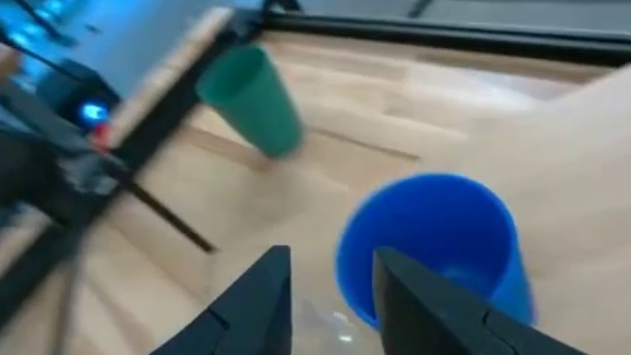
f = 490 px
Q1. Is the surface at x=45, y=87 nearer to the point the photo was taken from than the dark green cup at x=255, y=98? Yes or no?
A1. no

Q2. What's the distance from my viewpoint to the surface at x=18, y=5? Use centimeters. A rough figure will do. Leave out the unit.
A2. 381

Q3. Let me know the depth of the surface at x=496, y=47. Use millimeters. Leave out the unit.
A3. 480

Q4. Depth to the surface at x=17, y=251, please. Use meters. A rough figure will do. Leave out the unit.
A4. 0.65

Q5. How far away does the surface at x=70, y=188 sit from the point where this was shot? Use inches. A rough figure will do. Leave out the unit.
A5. 24

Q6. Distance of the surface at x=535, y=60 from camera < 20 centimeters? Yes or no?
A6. no

